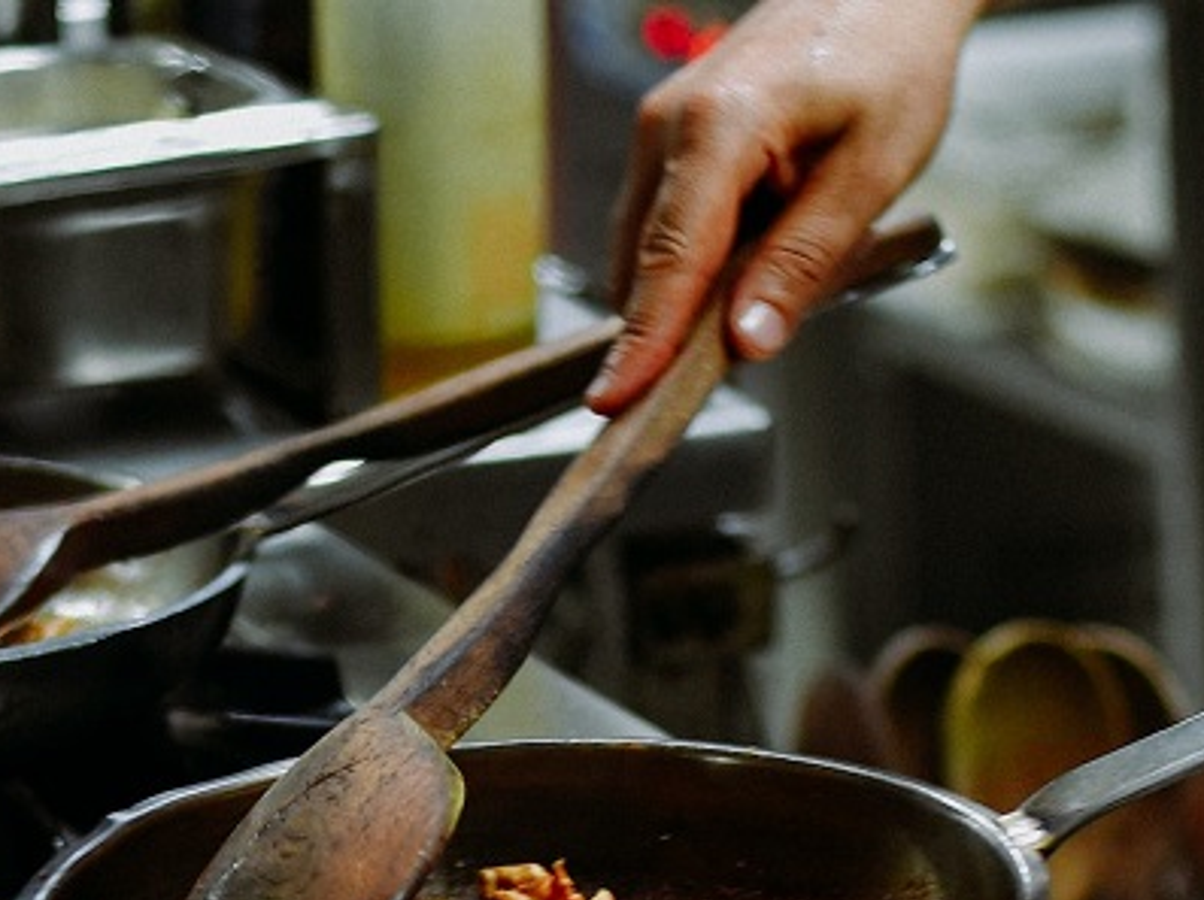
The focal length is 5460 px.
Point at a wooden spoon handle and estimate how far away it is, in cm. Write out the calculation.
Position in the image: (432, 416)
Opposite edges: (80, 531), (947, 240)
Apparent size = sqrt((947 - 80)^2 + (531 - 240)^2) = 915 px
Physical size ≈ 26.9 cm
Depth = focal length * physical size / apparent size = 5460 * 26.9 / 915 = 160.5 cm
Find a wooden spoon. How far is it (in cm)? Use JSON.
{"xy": [174, 510], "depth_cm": 159.4}
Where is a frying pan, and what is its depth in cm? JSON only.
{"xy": [668, 871], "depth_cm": 145.8}
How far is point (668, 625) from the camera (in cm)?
189.6
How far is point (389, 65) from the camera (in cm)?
192.2
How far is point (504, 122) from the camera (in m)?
1.934
